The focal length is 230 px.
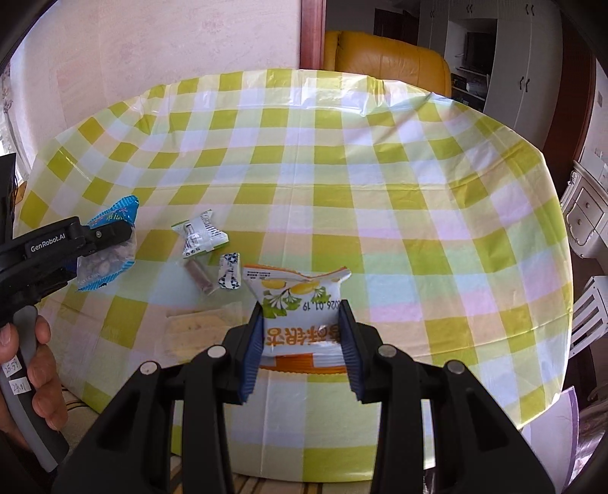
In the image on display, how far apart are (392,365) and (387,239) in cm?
22.6

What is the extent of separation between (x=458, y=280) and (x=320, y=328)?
216 millimetres

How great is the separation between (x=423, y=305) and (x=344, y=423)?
139 millimetres

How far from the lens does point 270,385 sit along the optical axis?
163mm

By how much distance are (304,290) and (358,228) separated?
0.194 m

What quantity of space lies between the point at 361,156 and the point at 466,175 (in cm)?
19.2

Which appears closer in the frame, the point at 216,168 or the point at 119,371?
the point at 119,371

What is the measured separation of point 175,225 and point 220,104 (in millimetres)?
346

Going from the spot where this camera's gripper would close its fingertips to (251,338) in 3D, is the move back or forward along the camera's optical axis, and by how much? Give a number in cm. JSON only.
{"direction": "back", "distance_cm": 4.1}

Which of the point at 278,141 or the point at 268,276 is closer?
the point at 268,276

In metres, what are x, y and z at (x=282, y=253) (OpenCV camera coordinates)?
(-0.023, 0.003, 0.258)

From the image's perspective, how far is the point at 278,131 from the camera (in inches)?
16.84

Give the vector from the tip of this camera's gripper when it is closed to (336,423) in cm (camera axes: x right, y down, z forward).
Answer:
(2.5, 9.5, 1.3)

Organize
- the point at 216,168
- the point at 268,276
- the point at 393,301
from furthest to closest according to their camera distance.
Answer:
the point at 216,168 > the point at 393,301 > the point at 268,276

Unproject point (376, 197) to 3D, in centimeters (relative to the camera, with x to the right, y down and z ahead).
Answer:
(10.7, -7.8, 32.7)

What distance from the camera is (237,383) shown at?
66 millimetres

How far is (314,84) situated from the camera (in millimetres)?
422

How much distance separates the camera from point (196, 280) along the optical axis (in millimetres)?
216

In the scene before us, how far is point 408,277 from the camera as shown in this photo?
237mm

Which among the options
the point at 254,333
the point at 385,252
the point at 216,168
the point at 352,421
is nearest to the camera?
the point at 254,333

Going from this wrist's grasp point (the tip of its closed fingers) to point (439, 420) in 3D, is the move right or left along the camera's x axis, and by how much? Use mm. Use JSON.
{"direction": "right", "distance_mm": 42}

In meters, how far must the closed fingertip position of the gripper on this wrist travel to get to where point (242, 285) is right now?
0.116

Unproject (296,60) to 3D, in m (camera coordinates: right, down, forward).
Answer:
(-0.020, -0.562, 0.526)

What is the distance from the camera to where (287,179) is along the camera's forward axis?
36.0cm

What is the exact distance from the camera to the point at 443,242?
0.885 feet

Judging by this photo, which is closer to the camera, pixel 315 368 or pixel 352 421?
pixel 315 368

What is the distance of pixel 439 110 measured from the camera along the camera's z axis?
0.380 meters
